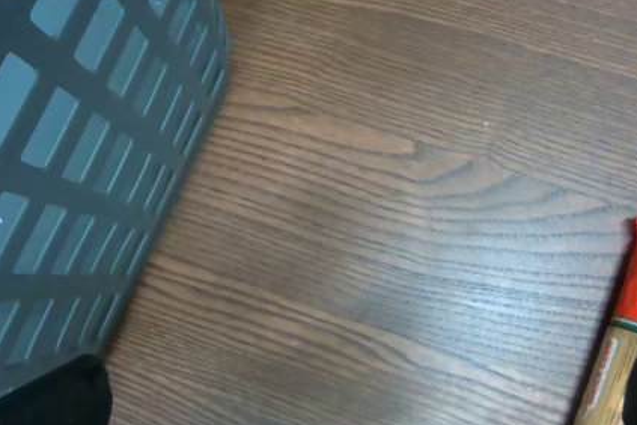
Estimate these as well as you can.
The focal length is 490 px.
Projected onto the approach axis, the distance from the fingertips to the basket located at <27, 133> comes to 0.073 m.
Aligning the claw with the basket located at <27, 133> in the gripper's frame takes 0.102 m left and 0.028 m up.
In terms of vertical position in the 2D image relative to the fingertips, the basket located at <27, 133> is further up.
